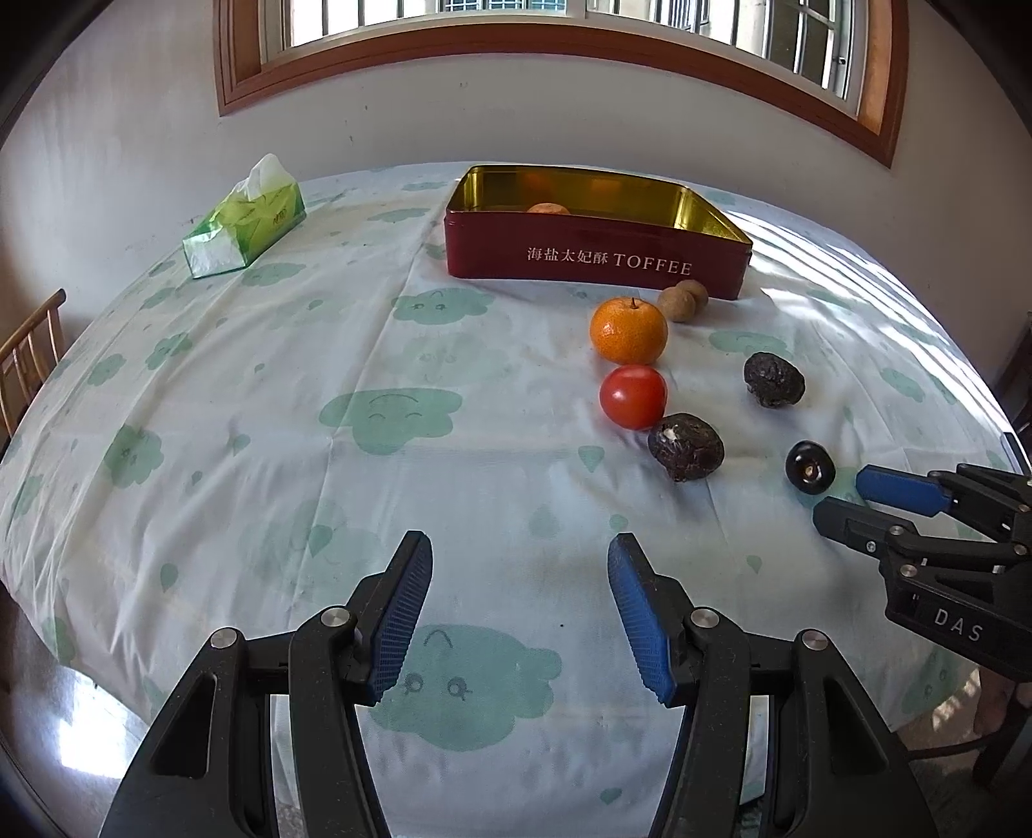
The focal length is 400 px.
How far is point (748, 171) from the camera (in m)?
0.587
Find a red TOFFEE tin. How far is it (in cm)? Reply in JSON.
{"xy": [632, 231], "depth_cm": 24.0}
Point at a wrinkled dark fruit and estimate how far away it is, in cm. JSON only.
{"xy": [685, 446], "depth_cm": 14.7}
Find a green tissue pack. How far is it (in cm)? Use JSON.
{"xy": [263, 207], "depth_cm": 31.2}
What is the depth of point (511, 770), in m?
0.092
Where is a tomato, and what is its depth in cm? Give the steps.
Position in the image: (632, 394)
Edges: (599, 397), (666, 397)
Size in pixels = 666 - 599 = 67 px
True size ≈ 3.0 cm
Distance = focal length * true size / size in pixels = 400 * 3.0 / 67 = 17.9 cm
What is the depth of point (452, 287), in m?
0.261
